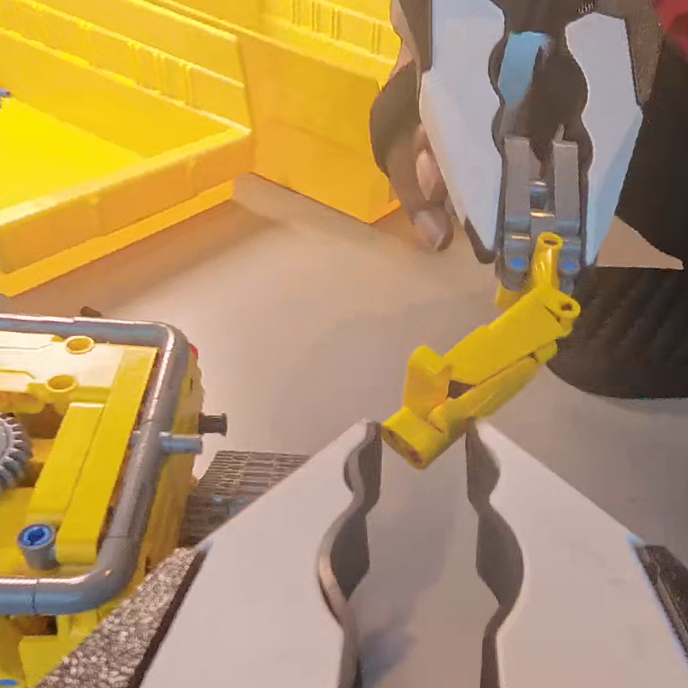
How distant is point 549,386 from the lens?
371 mm

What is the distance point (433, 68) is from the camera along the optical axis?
22.2 centimetres

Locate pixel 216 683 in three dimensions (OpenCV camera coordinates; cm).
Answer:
(-1.5, 4.1, 6.9)

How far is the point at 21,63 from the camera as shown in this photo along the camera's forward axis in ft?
1.960

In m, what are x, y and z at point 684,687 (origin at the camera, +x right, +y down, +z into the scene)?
(0.040, 0.040, 0.061)

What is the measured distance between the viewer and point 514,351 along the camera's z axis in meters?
0.156

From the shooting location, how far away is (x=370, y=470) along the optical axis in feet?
0.395

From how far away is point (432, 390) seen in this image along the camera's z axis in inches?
5.52

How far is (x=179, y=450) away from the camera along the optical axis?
0.160 meters

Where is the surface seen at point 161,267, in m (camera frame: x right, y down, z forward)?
(-0.113, -0.041, 0.443)

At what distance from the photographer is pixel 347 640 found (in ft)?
0.242

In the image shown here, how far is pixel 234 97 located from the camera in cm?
48.9
